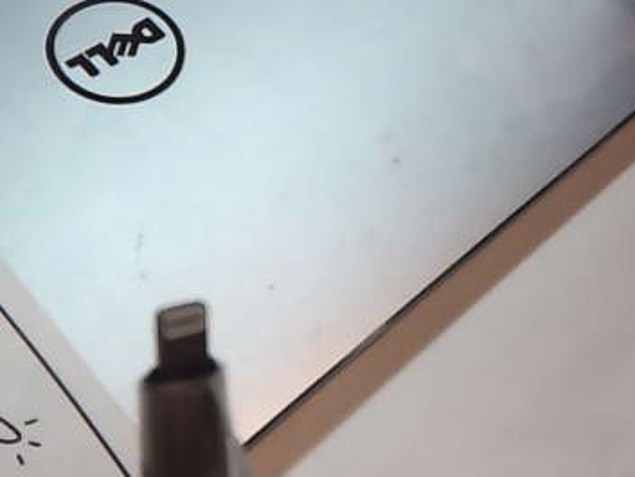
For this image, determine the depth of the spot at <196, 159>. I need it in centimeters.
I'd say 22.8 cm.

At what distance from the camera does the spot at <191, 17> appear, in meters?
Maybe 0.250 m.

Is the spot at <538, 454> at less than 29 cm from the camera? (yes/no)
Yes

